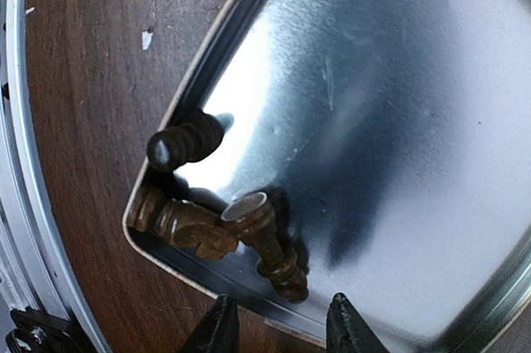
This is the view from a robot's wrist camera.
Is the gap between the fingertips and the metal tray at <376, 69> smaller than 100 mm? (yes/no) yes
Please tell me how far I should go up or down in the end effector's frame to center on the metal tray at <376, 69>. up 74 mm
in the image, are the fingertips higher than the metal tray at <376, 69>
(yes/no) no
